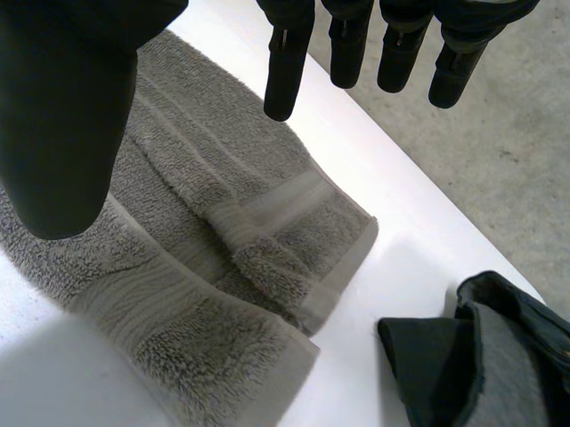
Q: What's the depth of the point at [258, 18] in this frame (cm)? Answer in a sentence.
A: The z-distance from the camera to the point at [258, 18] is 50.7 cm.
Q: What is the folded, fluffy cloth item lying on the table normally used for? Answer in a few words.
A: drying things
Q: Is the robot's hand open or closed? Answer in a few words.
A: it is open
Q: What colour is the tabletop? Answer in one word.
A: white
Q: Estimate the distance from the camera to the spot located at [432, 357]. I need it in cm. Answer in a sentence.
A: The camera sees the spot located at [432, 357] at a depth of 24.6 cm.
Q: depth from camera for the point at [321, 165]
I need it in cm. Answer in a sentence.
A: The camera sees the point at [321, 165] at a depth of 38.8 cm.
